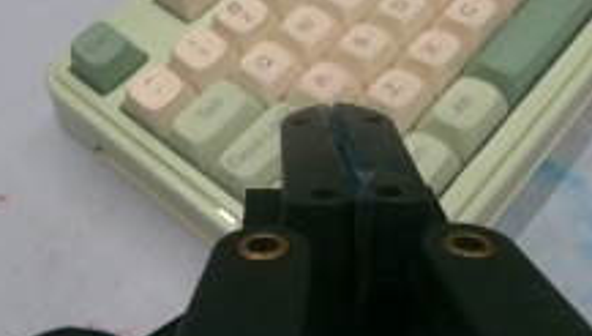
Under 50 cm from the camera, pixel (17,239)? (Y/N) Y.
